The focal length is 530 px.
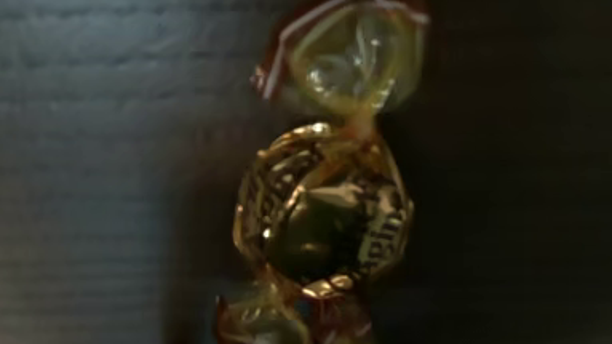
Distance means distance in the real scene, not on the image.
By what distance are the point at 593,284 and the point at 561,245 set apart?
10mm

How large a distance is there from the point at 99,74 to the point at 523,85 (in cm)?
5.6

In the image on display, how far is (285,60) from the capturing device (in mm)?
67

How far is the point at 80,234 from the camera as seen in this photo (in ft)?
0.264

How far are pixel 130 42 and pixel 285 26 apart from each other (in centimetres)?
2.0

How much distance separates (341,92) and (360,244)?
2.0 cm

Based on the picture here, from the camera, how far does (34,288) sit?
0.279 feet

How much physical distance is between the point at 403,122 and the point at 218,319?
0.042 m

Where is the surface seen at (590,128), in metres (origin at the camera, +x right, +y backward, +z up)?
(0.039, -0.074, 0.006)

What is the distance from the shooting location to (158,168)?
76mm

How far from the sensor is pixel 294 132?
0.233 ft

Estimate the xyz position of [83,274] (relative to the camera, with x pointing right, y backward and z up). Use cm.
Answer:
(-3.6, -8.4, -1.7)

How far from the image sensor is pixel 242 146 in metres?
0.074

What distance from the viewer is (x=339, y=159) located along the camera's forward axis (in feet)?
0.222

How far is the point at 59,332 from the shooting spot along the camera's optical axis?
0.292ft

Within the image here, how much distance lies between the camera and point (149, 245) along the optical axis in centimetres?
8.1

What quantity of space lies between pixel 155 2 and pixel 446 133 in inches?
1.65

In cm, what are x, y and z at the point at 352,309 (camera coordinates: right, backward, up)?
(0.7, -7.7, -2.0)
